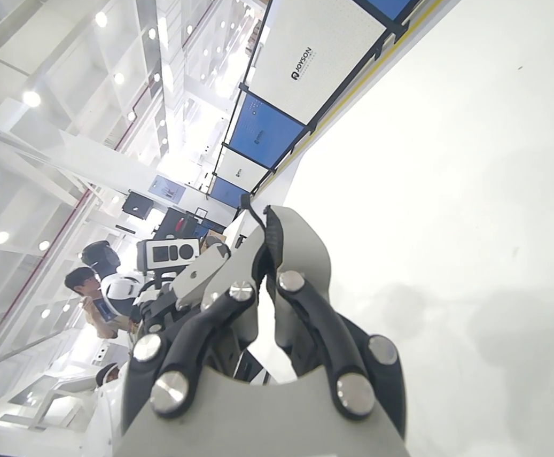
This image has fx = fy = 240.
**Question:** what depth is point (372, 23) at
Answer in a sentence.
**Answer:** Relative to the camera, point (372, 23) sits at a depth of 1.85m.

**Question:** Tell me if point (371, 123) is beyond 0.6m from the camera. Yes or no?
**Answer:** no

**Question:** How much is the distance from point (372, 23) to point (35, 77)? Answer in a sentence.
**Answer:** Point (372, 23) and point (35, 77) sit about 3.85m from each other.

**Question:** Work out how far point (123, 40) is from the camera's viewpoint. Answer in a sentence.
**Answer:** The distance from the camera to point (123, 40) comes out to 3.91m.

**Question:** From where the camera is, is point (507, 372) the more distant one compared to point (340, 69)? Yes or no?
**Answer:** no

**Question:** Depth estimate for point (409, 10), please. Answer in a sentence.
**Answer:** The camera is separated from point (409, 10) by 1.75m.

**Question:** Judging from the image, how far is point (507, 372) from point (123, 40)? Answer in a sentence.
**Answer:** Going straight from point (507, 372) to point (123, 40) covers 5.60m.

